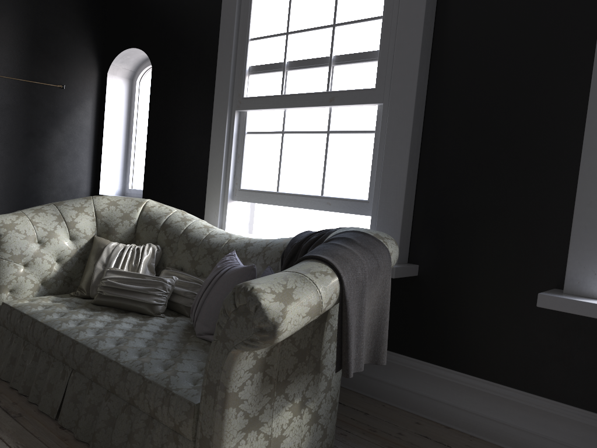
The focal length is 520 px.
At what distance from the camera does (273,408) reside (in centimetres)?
208

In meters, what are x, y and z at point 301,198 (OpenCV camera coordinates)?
(0.02, -0.26, 3.76)

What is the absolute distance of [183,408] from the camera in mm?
2055

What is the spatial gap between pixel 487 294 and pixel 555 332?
1.30 feet

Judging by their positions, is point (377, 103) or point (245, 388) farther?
point (377, 103)

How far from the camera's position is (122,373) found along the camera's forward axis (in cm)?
235

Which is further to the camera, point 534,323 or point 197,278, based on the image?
point 197,278

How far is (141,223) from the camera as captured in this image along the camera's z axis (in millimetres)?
3831

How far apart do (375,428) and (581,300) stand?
1.30m

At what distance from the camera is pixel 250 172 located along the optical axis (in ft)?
13.6

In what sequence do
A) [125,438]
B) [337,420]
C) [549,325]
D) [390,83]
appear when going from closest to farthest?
[125,438] → [549,325] → [337,420] → [390,83]

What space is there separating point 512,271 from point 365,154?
1.20 meters

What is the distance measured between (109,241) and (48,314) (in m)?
0.81

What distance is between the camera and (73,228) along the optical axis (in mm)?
3670

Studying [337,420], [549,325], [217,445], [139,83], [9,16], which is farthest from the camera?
[139,83]

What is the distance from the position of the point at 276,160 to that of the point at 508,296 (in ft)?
6.38

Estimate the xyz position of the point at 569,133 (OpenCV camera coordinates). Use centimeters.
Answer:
(141, -52, 268)

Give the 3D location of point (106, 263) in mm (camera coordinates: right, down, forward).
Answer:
(-1307, 198, 3528)

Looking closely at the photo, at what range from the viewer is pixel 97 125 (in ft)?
18.6

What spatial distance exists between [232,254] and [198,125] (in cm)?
186

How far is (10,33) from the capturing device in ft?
16.1

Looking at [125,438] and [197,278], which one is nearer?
[125,438]

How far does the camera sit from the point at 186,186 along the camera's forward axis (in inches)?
185
